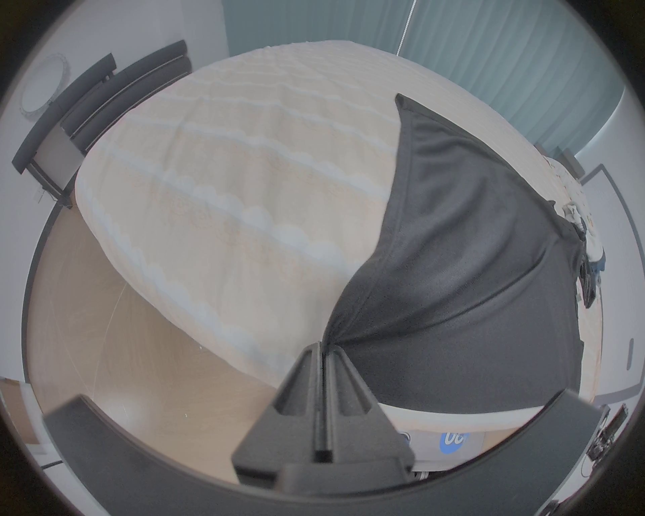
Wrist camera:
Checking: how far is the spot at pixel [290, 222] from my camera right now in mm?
124 millimeters
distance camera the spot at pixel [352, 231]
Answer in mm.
129 millimeters
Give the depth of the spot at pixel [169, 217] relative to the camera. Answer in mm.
113 millimeters
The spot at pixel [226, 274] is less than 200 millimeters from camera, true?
yes
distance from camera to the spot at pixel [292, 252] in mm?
117 millimeters
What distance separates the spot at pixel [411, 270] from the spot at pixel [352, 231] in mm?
53 millimeters
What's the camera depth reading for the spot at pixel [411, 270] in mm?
120 millimeters
